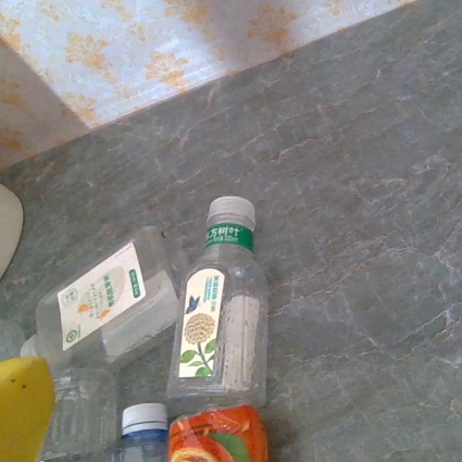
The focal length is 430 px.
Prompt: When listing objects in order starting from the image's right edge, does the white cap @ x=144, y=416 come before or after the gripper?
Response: After

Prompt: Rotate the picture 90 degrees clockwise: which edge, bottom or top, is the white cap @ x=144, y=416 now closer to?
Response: Top

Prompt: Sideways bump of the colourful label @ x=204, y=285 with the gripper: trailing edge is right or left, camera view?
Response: Right

